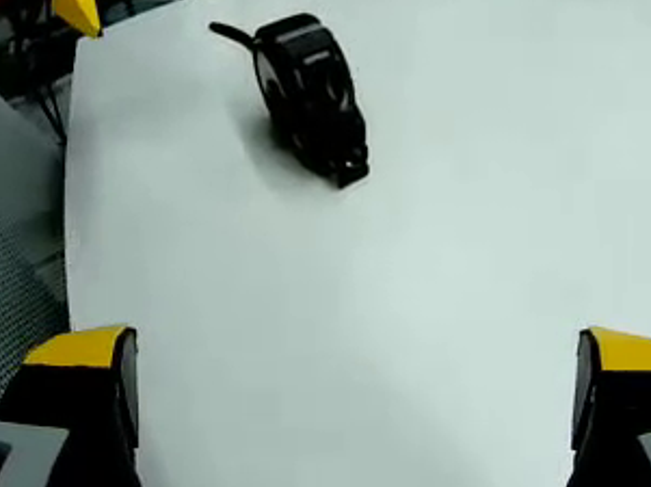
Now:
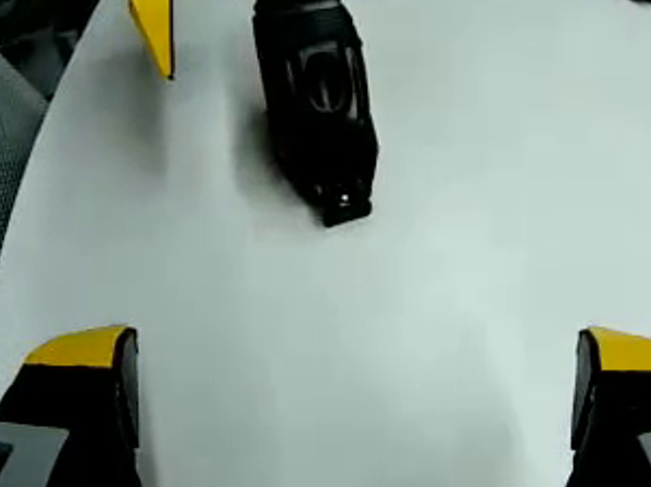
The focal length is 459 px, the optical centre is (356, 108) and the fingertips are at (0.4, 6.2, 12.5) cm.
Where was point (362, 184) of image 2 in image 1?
[359, 152]
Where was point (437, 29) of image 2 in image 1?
[378, 37]
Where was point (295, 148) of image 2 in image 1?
[309, 132]
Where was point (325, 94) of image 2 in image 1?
[329, 88]
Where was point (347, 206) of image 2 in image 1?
[353, 168]
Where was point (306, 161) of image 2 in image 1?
[318, 140]
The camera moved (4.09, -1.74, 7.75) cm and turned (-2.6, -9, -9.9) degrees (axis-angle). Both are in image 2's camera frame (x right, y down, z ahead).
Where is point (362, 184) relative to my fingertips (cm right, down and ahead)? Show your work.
In image 1: (359, 152)
Lens distortion: small
With the camera's turn undone = (359, 152) rotated by (2.6, 9, 9.9) degrees = (425, 138)
Shift in x = 425 − 362 = 63 px
Pixels from centre = 425 − 356 = 69 px
Depth = (focal length × move right − pixels from centre × move ahead) ÷ shift = (459 × 4.09 − 69 × 7.75) ÷ 63 = (1877.31 − 534.75) ÷ 63 = 1342.56 ÷ 63 = 21.3 cm
Right of the camera = (x − centre x) × depth ÷ focal length = (362 − 356) × 21.3 ÷ 459 = 0.3 cm
Down from the camera = (y − centre y) × depth ÷ focal length = (184 − 108) × 21.3 ÷ 459 = 3.5 cm
Offset = (right, down, depth) − fingertips = (0.3, 3.5, 21.3) − (0.4, 6.2, 12.5) = (-0.1, -2.7, 8.8) cm
Would closing now pinch that exact spot? no
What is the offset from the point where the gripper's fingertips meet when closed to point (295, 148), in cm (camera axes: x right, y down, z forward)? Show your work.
In image 1: (309, 132)
Lens distortion: small
With the camera's turn undone = (309, 132) rotated by (2.6, 9, 9.9) degrees = (379, 109)
Shift in x = 379 − 295 = 84 px
Pixels from centre = 379 − 356 = 23 px
Depth = (focal length × move right − pixels from centre × move ahead) ÷ shift = (459 × 4.09 − 23 × 7.75) ÷ 84 = (1877.31 − 178.25) ÷ 84 = 1699.06 ÷ 84 = 20.2 cm
Right of the camera = (x − centre x) × depth ÷ focal length = (295 − 356) × 20.2 ÷ 459 = -2.7 cm
Down from the camera = (y − centre y) × depth ÷ focal length = (148 − 108) × 20.2 ÷ 459 = 1.8 cm
Offset = (right, down, depth) − fingertips = (-2.7, 1.8, 20.2) − (0.4, 6.2, 12.5) = (-3.1, -4.4, 7.7) cm
Would closing now pinch that exact spot? no
